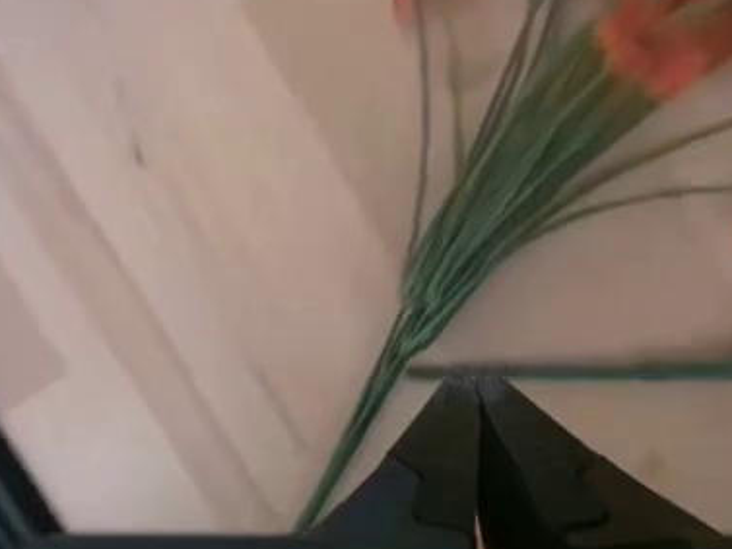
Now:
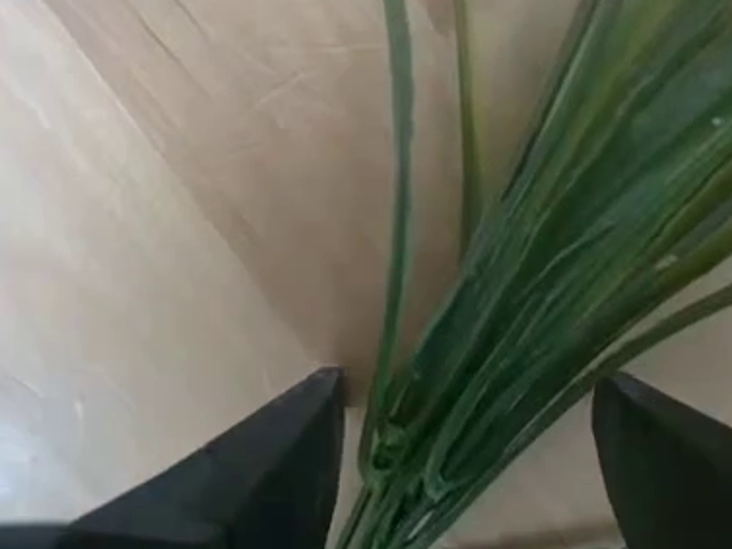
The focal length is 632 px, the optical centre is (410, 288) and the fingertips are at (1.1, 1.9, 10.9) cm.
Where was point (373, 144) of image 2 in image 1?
[411, 142]
